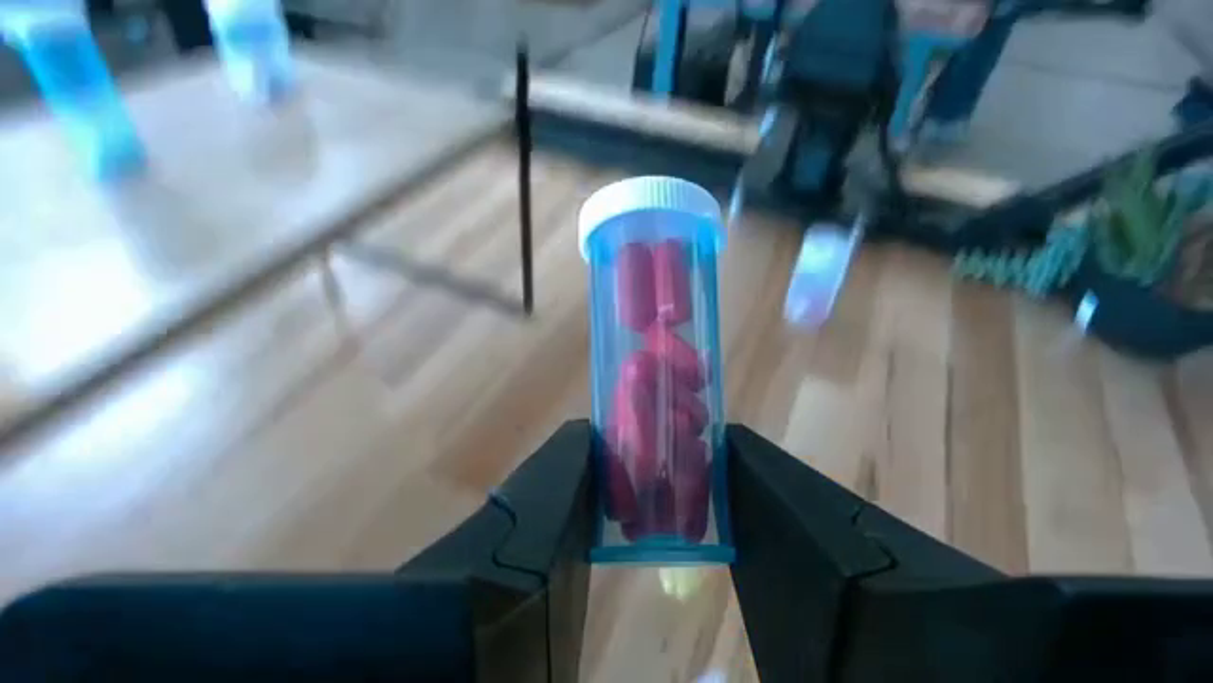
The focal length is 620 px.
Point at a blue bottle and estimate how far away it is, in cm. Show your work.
Pixel: (35, 38)
Opposite edges: (46, 98), (104, 65)
Apparent span = √((104 - 46)² + (98 - 65)²) = 67 px
Actual span ≈ 2.6 cm
Distance from the camera = focal length × actual span / apparent span = 620 × 2.6 / 67 = 24.1 cm
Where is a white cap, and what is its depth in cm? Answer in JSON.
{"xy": [651, 192], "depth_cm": 10.3}
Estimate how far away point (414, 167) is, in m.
0.283
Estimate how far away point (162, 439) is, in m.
0.341
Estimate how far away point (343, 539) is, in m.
0.302
